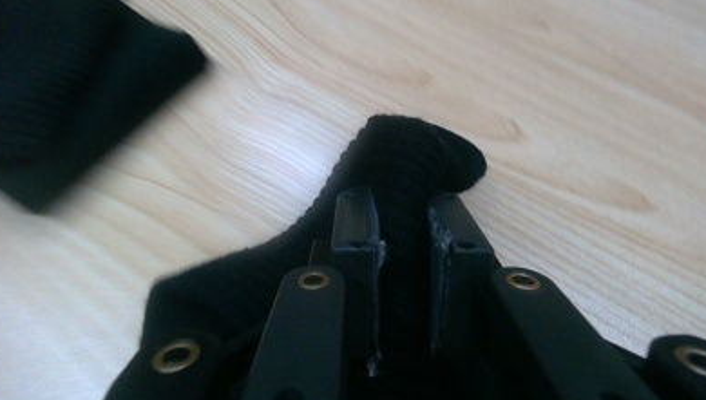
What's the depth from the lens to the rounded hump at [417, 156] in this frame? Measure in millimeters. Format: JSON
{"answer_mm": 99}

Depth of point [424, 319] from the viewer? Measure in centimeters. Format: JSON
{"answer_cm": 9}

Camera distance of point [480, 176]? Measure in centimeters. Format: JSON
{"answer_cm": 14}

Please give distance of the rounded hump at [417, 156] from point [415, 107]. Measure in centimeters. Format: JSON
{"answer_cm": 6}

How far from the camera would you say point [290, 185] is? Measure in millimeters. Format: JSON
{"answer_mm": 137}

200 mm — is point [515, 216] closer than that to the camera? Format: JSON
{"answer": true}

